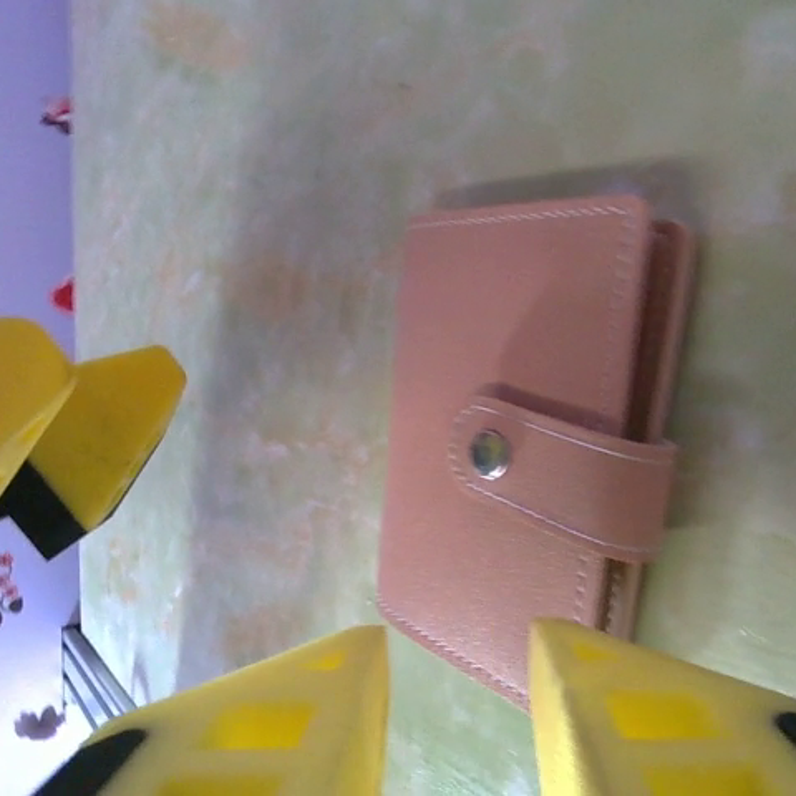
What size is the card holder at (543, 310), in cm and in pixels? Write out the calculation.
Physical span ≈ 10.2 cm
Edge pixels: (509, 697), (551, 203)
Span in pixels = √((551 − 509)² + (697 − 203)²) = 496 px
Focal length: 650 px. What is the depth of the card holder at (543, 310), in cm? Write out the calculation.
Depth = focal length × physical span / span in pixels = 650 × 10.2 / 496 = 13.4 cm
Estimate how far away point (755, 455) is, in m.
0.115
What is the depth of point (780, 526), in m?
0.112
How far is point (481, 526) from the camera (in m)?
0.141
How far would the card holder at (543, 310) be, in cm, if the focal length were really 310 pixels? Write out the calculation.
Depth = focal length × physical span / span in pixels = 310 × 10.2 / 496 = 6.4 cm
